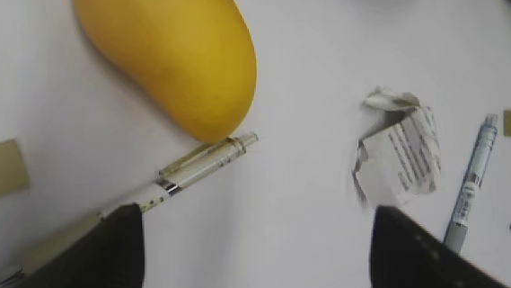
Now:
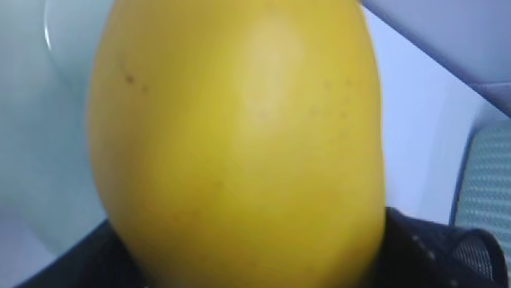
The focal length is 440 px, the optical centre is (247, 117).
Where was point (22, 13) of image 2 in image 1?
out of view
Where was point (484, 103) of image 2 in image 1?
out of view
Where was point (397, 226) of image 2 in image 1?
on the gripper
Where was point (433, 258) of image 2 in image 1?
on the gripper
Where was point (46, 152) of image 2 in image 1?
out of view
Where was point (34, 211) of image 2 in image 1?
out of view
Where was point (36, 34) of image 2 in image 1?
out of view
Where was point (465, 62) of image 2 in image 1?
out of view
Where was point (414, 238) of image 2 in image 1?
on the gripper
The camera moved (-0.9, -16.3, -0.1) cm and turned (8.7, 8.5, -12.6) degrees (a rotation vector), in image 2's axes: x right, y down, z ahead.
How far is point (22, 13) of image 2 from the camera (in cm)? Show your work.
Same point in image 1: out of view, so can't triangulate
Depth: about 20.4 cm
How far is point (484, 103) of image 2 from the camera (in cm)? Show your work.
Same point in image 1: out of view, so can't triangulate
Depth: about 45.8 cm
